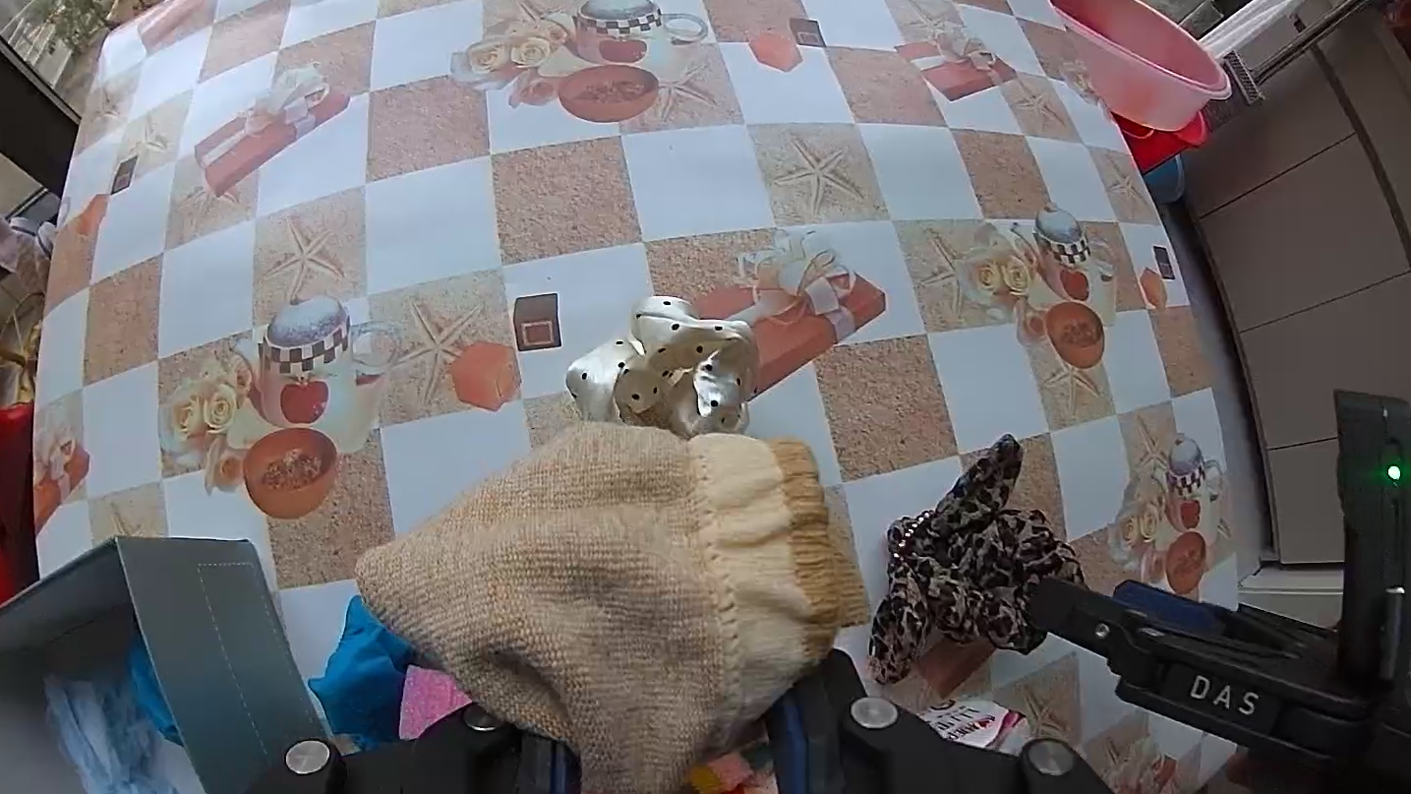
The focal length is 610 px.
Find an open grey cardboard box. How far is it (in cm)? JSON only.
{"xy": [202, 643], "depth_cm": 15.8}
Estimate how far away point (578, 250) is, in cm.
26.3
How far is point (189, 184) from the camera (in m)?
0.23
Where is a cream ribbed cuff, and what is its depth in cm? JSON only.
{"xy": [753, 564], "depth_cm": 8.2}
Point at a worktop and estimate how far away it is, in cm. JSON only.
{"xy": [693, 191], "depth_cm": 27.4}
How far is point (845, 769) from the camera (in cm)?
7.1
